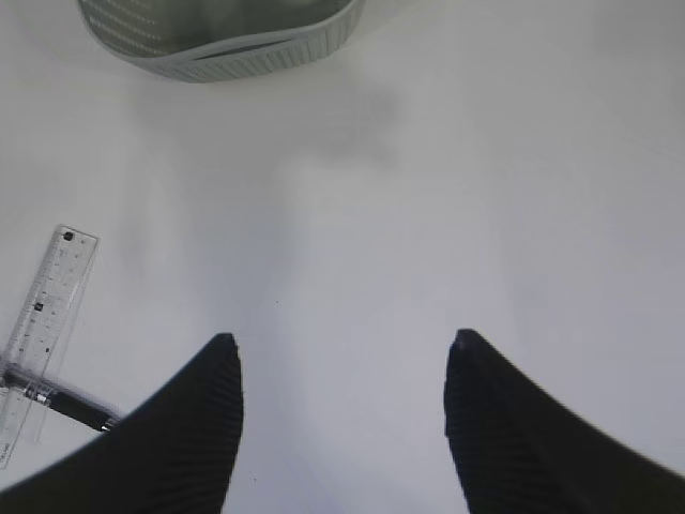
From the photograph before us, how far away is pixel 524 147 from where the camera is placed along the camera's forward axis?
0.34 meters

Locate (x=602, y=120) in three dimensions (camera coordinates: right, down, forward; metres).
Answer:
(0.163, -0.073, 0.334)

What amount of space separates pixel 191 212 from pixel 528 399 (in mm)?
298

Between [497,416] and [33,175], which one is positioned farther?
[33,175]

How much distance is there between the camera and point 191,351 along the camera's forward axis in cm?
35.2

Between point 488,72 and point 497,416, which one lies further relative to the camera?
point 488,72

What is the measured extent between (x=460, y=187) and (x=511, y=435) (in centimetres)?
27.1

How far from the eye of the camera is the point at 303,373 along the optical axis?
34.9 cm

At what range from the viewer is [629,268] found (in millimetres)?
336

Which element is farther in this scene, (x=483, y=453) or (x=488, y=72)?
(x=488, y=72)

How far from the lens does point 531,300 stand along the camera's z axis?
34.0cm

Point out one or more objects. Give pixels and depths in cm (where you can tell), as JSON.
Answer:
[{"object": "green basket", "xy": [226, 44], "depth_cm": 24.4}, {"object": "clear ruler", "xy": [48, 311]}, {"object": "black pen", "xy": [64, 405], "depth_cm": 34.8}]

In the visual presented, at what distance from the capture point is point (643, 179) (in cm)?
33.3

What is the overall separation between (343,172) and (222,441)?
0.26 m

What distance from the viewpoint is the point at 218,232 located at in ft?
1.15

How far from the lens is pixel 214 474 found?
9.8cm

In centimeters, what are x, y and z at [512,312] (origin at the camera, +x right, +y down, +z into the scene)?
(10.9, 4.9, 34.1)

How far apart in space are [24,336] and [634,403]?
0.40 meters
